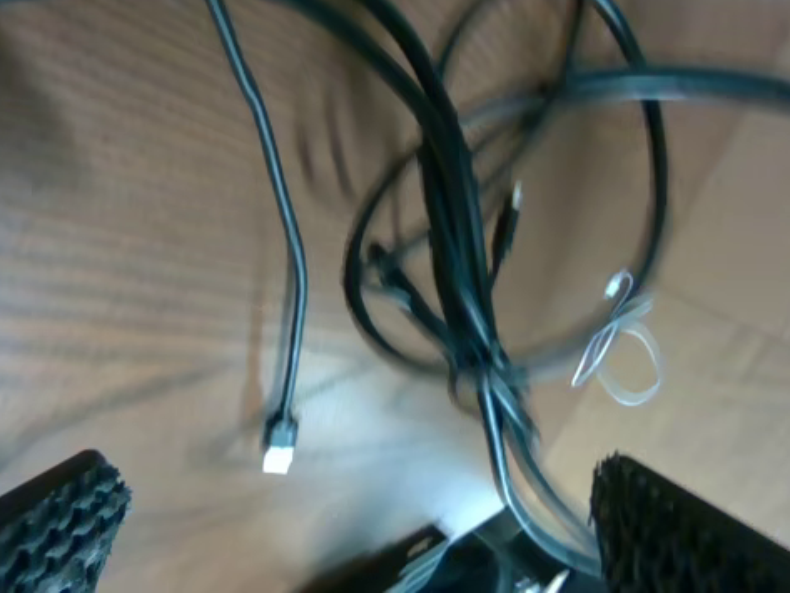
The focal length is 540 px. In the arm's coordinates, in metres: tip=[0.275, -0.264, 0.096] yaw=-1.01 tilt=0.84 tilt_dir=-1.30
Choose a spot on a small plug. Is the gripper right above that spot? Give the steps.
Small plug: at (279, 431)
Spot straight below the gripper: (80, 254)
Error right in the image ~ 0.056 m
Error up in the image ~ -0.127 m
Image right, in the arm's axes = (cos(yaw), sin(yaw)) = (cos(-1.01), sin(-1.01)) = (0.532, -0.847)
Image up, in the arm's axes = (-sin(yaw), cos(yaw)) = (0.847, 0.532)
Move = error right * image right + error up * image up = 0.056 * (0.532, -0.847) + (-0.127) * (0.847, 0.532) = (-0.078, -0.115) m
Goal = tip + move = (0.275, -0.264) + (-0.078, -0.115) = (0.197, -0.379) m
Distance to move = sqrt((-0.078)**2 + (-0.115)**2) = 0.139 m
Lined up (within 0.02 m)? 0.139 >= 0.02, so no
